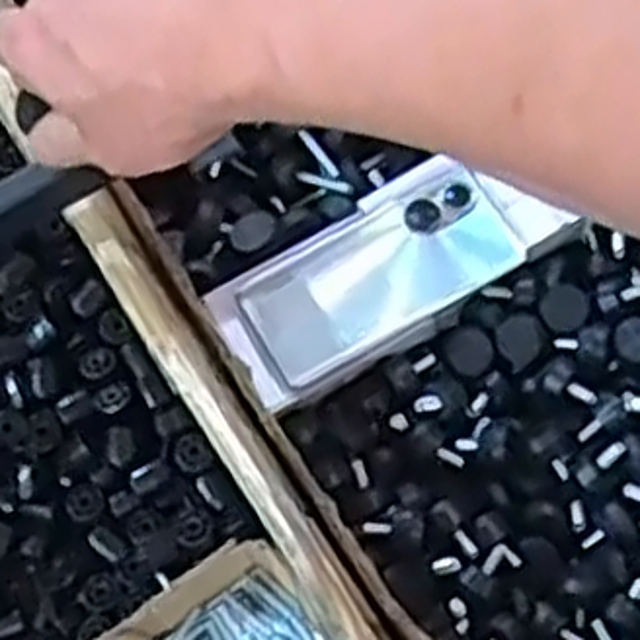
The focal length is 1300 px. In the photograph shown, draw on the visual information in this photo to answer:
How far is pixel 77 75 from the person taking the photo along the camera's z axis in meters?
0.499

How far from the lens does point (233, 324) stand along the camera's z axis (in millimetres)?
747

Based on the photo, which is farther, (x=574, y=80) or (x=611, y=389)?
(x=611, y=389)

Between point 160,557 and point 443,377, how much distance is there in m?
0.189

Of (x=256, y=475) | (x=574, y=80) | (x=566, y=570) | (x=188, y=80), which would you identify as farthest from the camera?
(x=566, y=570)

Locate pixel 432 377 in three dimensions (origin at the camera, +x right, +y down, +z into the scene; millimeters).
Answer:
(65, 33, 750)

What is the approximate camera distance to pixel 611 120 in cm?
36.9

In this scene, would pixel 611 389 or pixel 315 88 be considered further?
pixel 611 389

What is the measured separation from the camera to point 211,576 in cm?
71.5

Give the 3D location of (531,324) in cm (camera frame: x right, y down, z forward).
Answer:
(12.3, 0.3, 74.8)

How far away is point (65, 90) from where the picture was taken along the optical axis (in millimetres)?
506

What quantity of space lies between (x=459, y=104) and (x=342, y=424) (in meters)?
0.365

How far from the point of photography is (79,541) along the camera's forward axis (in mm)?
750

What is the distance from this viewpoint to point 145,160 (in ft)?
1.688

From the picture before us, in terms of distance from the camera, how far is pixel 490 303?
76.5 cm

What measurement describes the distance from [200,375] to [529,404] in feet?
0.687

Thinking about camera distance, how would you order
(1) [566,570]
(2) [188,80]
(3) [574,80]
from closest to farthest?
(3) [574,80]
(2) [188,80]
(1) [566,570]

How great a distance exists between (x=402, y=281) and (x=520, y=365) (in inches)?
3.30

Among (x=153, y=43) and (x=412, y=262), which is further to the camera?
(x=412, y=262)

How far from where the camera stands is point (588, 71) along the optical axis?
0.371 m

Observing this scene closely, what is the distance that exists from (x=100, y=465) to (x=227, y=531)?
91 millimetres

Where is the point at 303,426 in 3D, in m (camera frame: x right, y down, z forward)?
(-0.009, 0.059, 0.727)

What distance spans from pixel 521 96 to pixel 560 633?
0.395m
